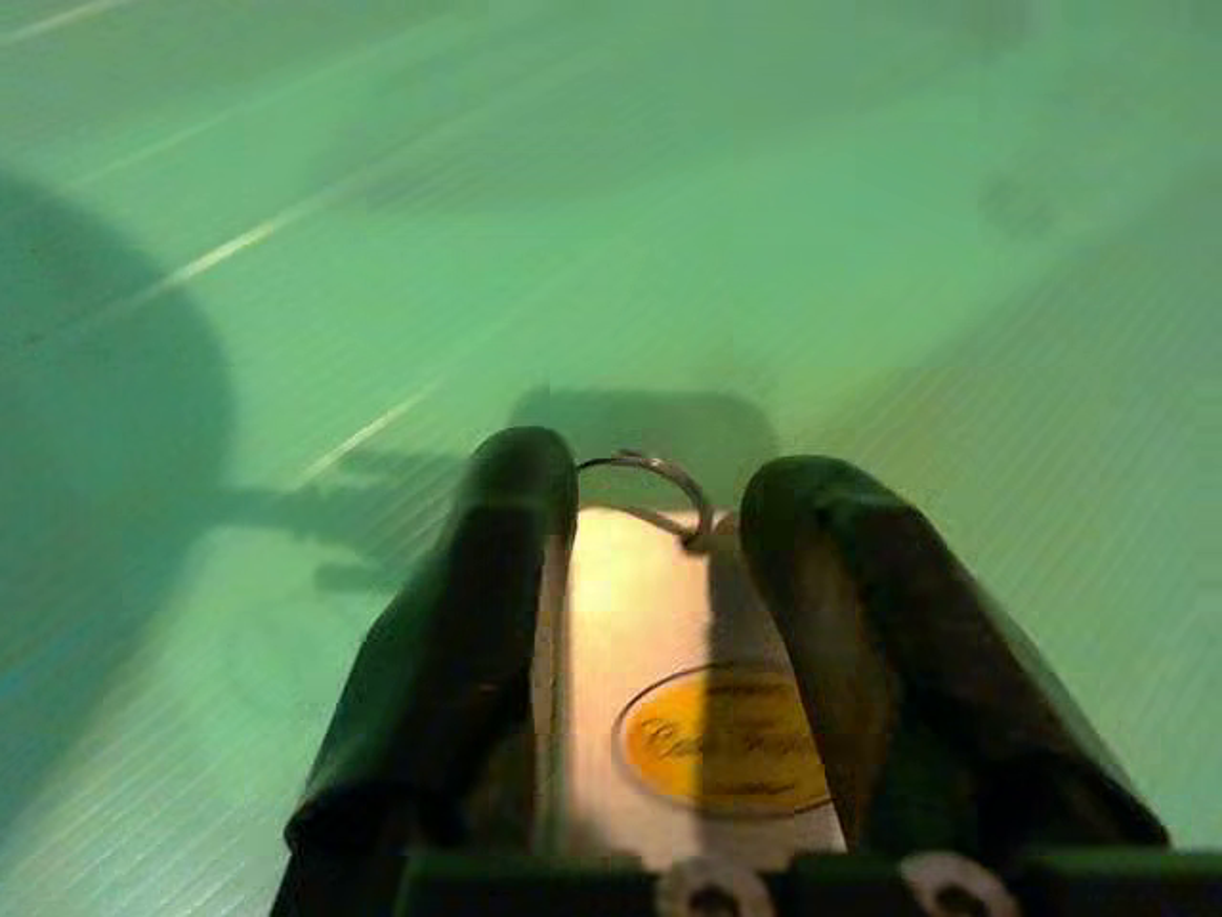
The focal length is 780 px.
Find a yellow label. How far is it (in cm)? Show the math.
Location: (718, 740)
Edges: (723, 667), (723, 814)
Apparent size = 814 − 667 = 147 px
Physical size ≈ 1.9 cm
Distance from the camera = focal length × physical size / apparent size = 780 × 1.9 / 147 = 10.1 cm
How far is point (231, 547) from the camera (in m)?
0.124
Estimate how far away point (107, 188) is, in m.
0.157
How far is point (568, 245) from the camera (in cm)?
16.2
